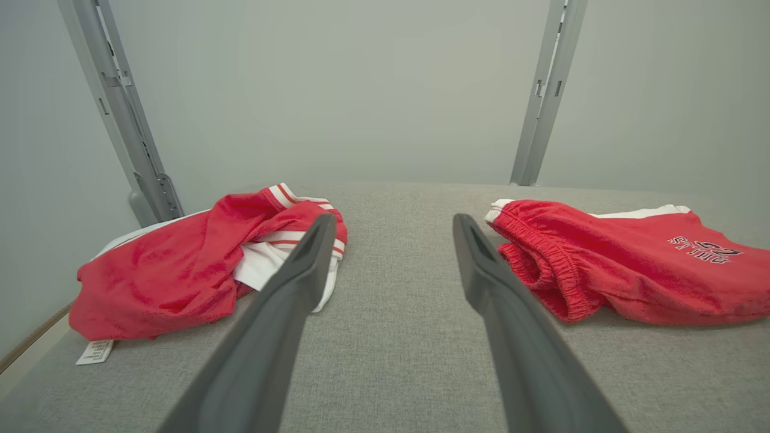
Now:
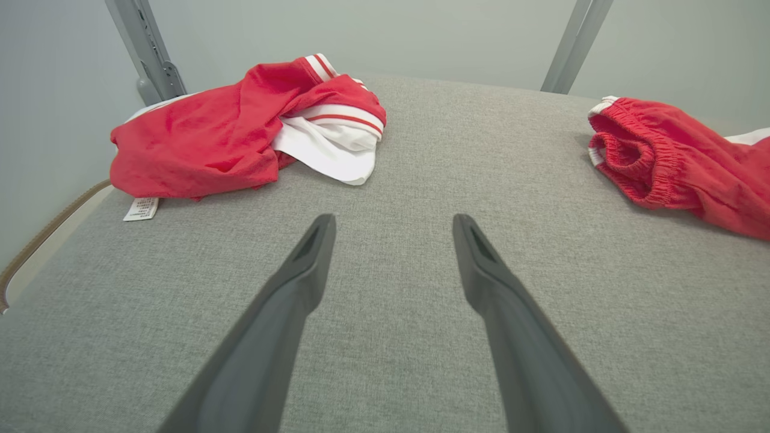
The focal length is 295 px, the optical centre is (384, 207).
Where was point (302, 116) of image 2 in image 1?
[265, 241]
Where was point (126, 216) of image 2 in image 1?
[80, 359]
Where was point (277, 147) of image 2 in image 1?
[236, 276]
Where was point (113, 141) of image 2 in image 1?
[78, 279]
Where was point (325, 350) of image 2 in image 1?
out of view
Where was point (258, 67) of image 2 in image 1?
[227, 198]
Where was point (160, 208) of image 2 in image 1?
[114, 349]
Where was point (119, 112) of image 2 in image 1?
[108, 225]
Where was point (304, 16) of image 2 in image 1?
[288, 130]
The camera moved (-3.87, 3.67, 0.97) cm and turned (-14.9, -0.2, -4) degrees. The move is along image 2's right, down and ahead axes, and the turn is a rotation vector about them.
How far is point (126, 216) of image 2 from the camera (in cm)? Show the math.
Same point in image 1: (80, 359)
Lens distortion: too large to triangulate
Estimated depth ≈ 23.2 cm
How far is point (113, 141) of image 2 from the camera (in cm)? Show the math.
Same point in image 1: (78, 279)
Lens distortion: too large to triangulate
Estimated depth ≈ 24.3 cm
